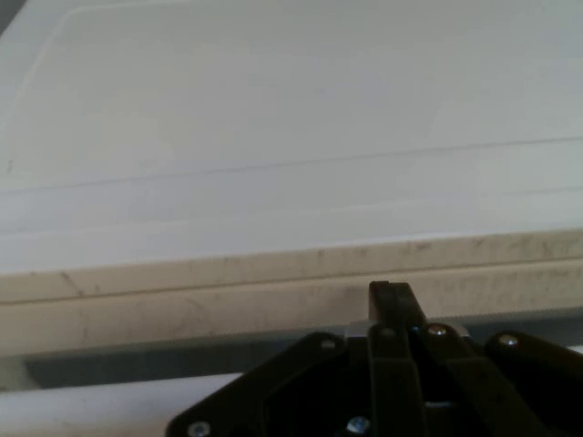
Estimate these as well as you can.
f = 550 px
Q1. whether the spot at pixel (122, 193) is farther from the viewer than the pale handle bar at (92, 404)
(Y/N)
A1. Y.

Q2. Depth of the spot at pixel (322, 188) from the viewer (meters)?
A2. 0.231 meters.

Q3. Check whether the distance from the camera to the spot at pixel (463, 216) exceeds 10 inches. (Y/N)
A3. N.

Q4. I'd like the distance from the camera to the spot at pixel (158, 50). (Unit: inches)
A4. 13.1 inches.

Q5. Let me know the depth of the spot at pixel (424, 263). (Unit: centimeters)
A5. 21.2 centimeters.

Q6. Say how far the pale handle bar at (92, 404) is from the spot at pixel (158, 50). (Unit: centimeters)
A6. 22.0 centimeters.

